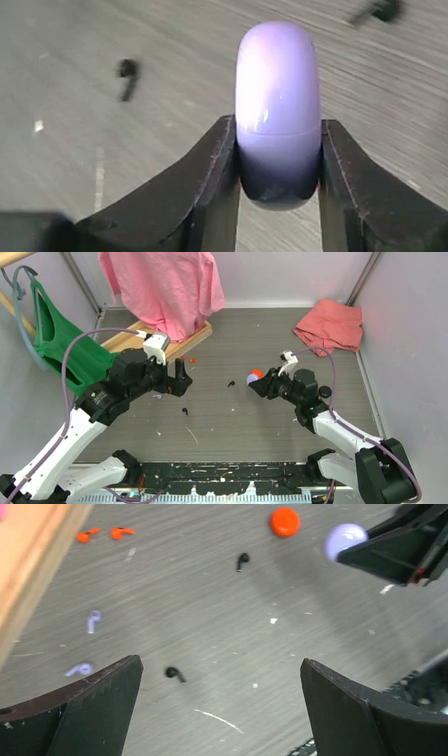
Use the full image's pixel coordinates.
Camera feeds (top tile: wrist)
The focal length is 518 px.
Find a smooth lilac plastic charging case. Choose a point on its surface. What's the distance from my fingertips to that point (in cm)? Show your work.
Where the fingertips would meet: pixel (279, 129), depth: about 14.9 cm
Smooth lilac plastic charging case: pixel (278, 103), depth: about 11.5 cm
Ahead = object depth - fingertip depth = 11.5 - 14.9 = -3.4 cm
Right of the fingertips: about 0.0 cm
Down from the fingertips: about -1.0 cm
Distance = sqrt(ahead^2 + right^2 + down^2) = sqrt((-3.4)^2 + 0.0^2 + (-1.0)^2) = 3.5 cm
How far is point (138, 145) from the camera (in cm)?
36.7
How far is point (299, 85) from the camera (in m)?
0.12
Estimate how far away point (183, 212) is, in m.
0.08
